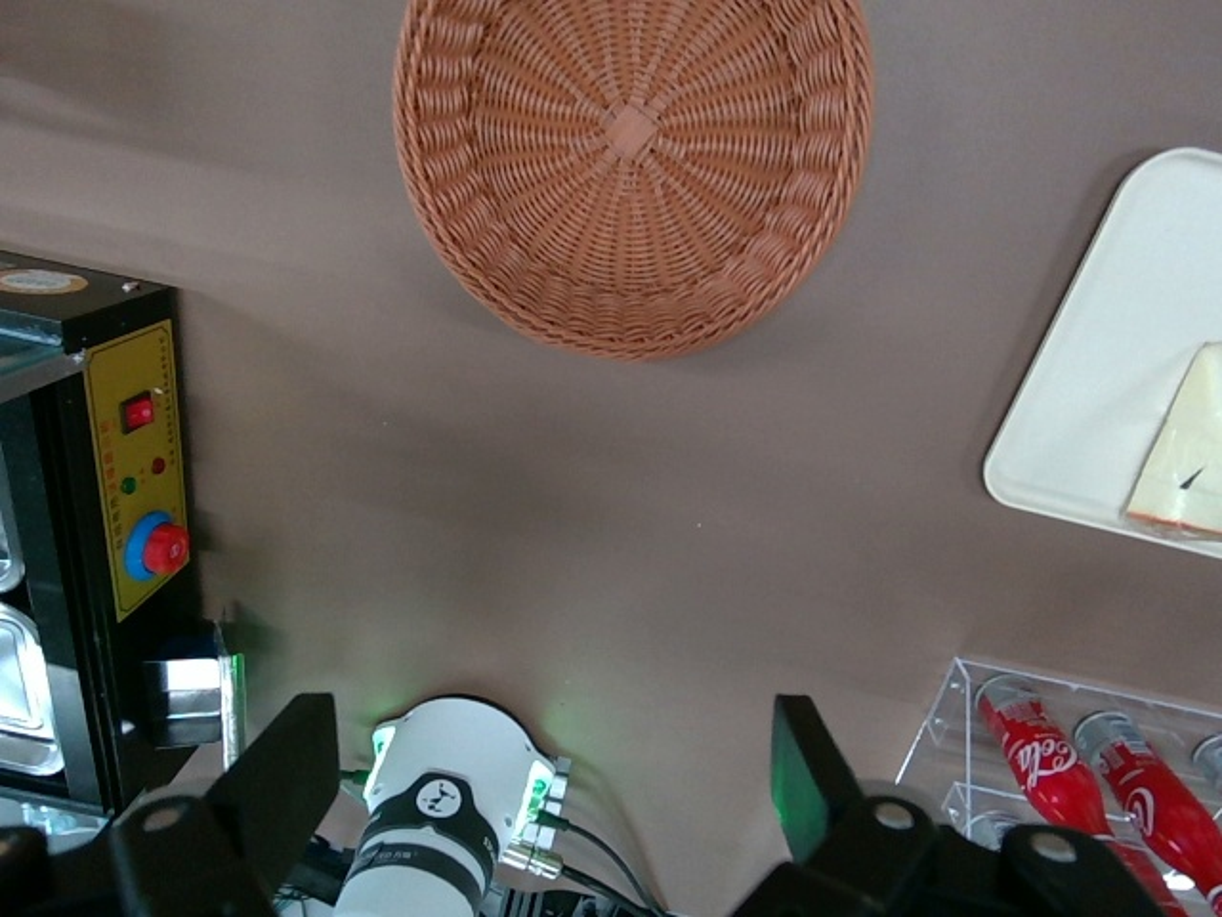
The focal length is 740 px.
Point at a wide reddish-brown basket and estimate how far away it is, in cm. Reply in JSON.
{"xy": [631, 165], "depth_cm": 50.4}
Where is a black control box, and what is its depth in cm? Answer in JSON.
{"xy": [115, 516], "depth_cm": 56.1}
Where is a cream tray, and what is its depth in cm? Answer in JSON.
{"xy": [1098, 394], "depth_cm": 54.5}
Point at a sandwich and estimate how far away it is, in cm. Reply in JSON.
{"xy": [1184, 470], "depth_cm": 56.2}
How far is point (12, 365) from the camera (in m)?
0.450
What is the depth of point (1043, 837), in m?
0.097
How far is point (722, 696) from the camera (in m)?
0.705
